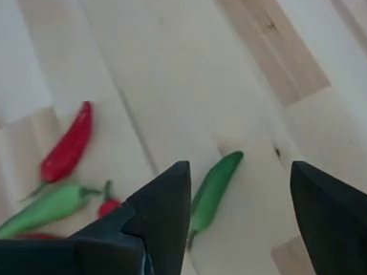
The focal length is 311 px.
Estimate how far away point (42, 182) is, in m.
0.196
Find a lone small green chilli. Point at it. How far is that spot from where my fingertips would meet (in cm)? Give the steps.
Where the fingertips would meet: at (241, 177), depth ≈ 11.0 cm
Lone small green chilli: at (213, 193), depth ≈ 18.1 cm
Forward = object depth - fingertip depth = 18.1 - 11.0 = 7.1 cm
Right of the fingertips ≈ -0.9 cm
Down from the fingertips ≈ 2.2 cm
Distance = sqrt(forward^2 + right^2 + down^2) = sqrt(7.1^2 + (-0.9)^2 + 2.2^2) = 7.5 cm
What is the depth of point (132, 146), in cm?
20.3
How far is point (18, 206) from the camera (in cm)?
19.4
